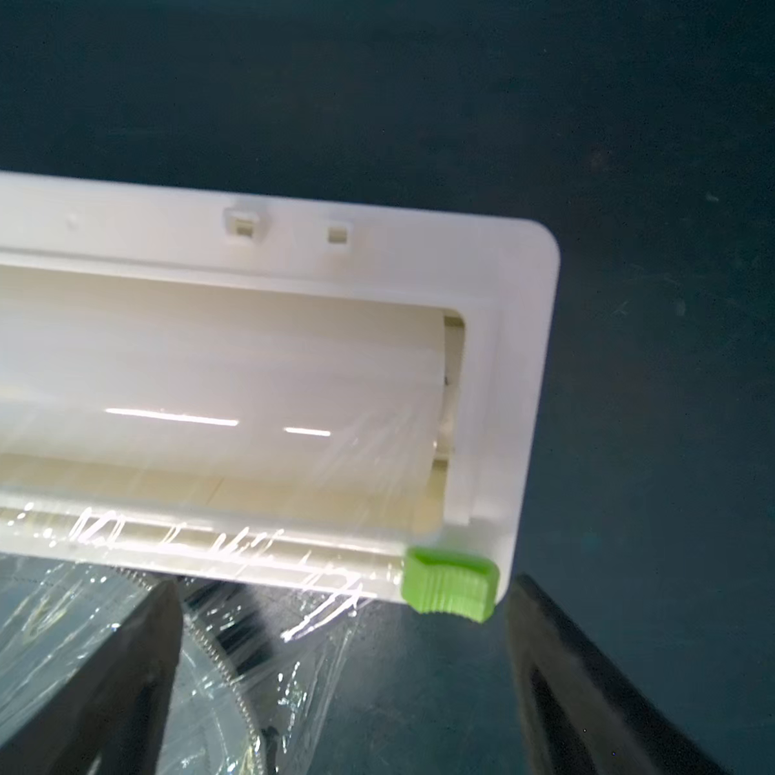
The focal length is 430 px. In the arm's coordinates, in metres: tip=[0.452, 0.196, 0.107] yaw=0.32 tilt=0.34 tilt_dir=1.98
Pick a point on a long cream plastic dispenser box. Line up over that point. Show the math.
Long cream plastic dispenser box: at (128, 268)
Going straight down, the gripper lands at: (351, 473)
Offset right in the image ≈ -0.057 m
Offset up in the image ≈ 0.073 m
Image right, in the arm's axes = (cos(yaw), sin(yaw)) = (cos(0.32), sin(0.32)) = (0.949, 0.315)
Image up, in the arm's axes = (-sin(yaw), cos(yaw)) = (-0.315, 0.949)
Move = offset right · image right + offset up · image up = -0.057 · (0.949, 0.315) + 0.073 · (-0.315, 0.949) = (-0.077, 0.051) m
New position = tip + move = (0.452, 0.196) + (-0.077, 0.051) = (0.375, 0.247) m
Distance to move = √((-0.077)² + 0.051²) = 0.092 m
Already lined up (within 0.02 m)? 0.092 ≥ 0.02, so no
